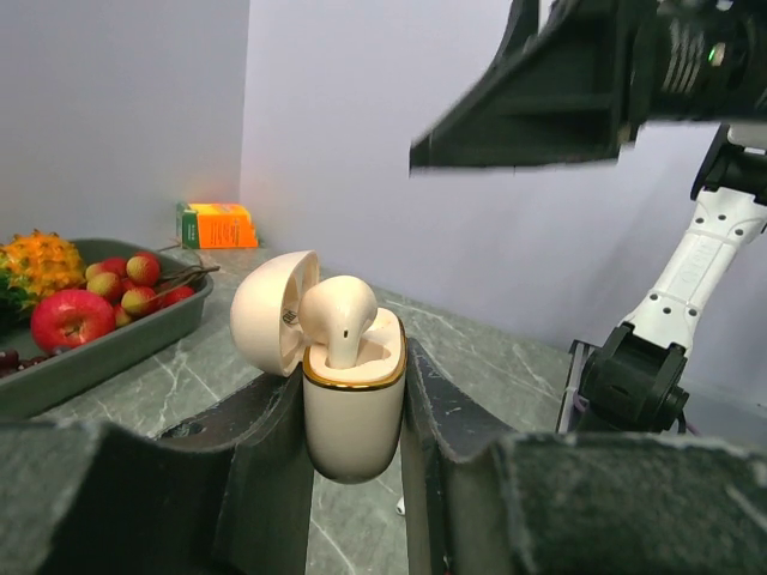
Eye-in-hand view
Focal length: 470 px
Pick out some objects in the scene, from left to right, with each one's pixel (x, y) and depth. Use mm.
1. gray plastic tray: [34, 391], 417 mm
2. yellow dragon fruit: [36, 266], 536 mm
3. red apple: [73, 319], 492 mm
4. orange and green box: [198, 225], 856 mm
5. white wireless earbud: [336, 312], 105 mm

